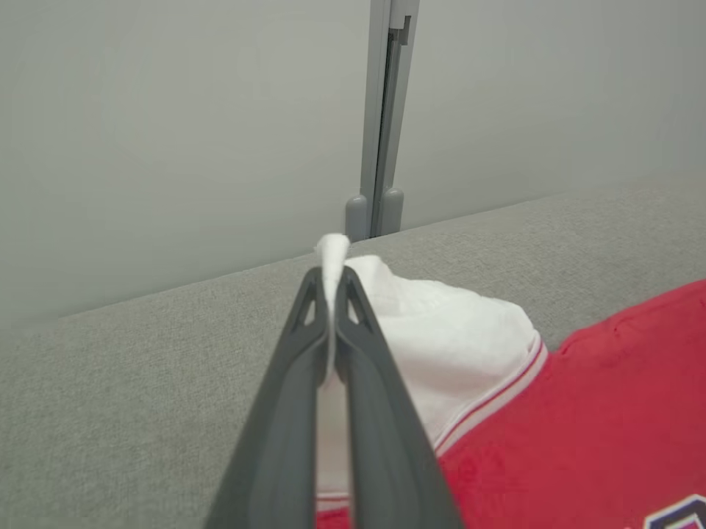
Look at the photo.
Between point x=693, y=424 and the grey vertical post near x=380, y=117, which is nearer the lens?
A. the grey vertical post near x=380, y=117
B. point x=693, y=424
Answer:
B
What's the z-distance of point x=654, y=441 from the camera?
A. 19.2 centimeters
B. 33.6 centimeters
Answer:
A
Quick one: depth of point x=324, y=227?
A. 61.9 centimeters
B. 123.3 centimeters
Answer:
A
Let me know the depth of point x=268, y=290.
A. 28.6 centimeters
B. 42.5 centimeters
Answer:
A
